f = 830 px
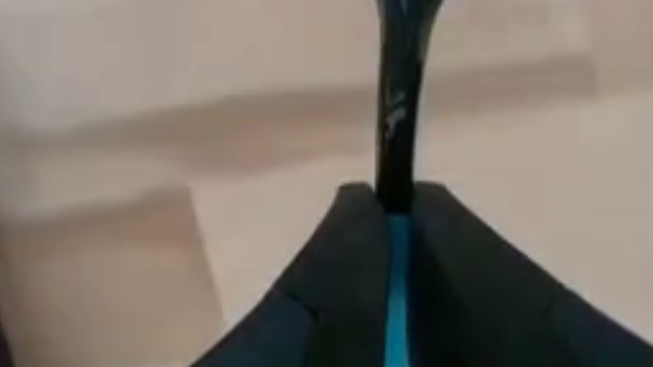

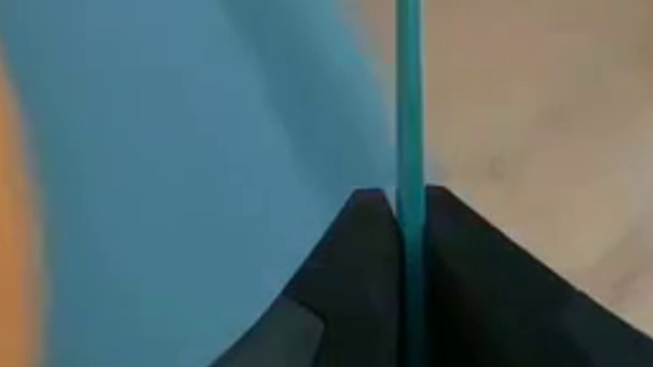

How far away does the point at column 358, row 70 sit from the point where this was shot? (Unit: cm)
Around 20.7 cm.

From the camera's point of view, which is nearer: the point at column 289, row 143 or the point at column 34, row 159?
The point at column 34, row 159, I think.

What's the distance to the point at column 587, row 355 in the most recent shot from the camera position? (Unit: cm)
Estimated at 6.5 cm.

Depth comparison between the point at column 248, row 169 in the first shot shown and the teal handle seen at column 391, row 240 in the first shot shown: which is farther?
The point at column 248, row 169 in the first shot shown is more distant.

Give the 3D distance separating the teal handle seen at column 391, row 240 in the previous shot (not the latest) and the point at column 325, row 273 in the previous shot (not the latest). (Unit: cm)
Close to 1.3 cm.

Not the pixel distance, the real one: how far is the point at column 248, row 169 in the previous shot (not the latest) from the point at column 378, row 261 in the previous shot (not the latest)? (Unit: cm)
Roughly 12.9 cm.

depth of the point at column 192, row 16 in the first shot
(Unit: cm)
Estimated at 19.6 cm.

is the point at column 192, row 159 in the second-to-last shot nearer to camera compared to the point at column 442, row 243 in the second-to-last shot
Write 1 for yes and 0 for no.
0

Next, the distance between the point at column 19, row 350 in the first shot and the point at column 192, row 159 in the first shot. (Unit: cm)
It's about 7.0 cm.

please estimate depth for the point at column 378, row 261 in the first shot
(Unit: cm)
Looks like 8.2 cm.

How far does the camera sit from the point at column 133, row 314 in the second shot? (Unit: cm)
18.9 cm from the camera.

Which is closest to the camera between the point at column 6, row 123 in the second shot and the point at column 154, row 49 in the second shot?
The point at column 6, row 123 in the second shot is closest.

